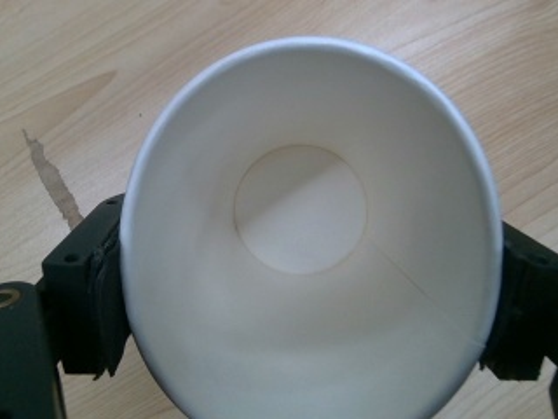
Depth of pixel (6, 205) from the viewer?
169 millimeters.
Which is the more distant of pixel (25, 203) and pixel (513, 20)?
Pixel (513, 20).
What distance separates pixel (96, 281) from the camera?
65 millimeters.
